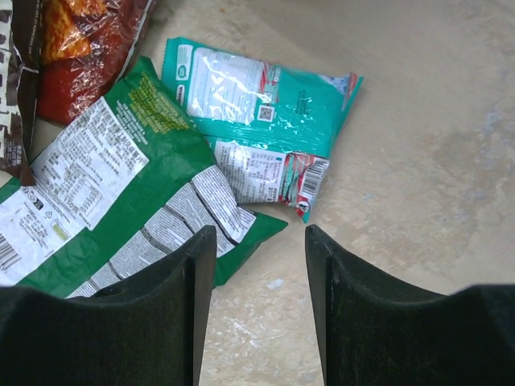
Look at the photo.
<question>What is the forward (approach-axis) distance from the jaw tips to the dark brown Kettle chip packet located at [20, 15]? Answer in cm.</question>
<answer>17.0</answer>
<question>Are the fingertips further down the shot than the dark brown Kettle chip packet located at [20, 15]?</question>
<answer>yes</answer>
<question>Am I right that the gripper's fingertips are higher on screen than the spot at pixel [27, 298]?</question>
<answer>yes</answer>
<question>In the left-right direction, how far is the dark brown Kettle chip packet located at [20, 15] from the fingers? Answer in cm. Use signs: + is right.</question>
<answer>-17.9</answer>
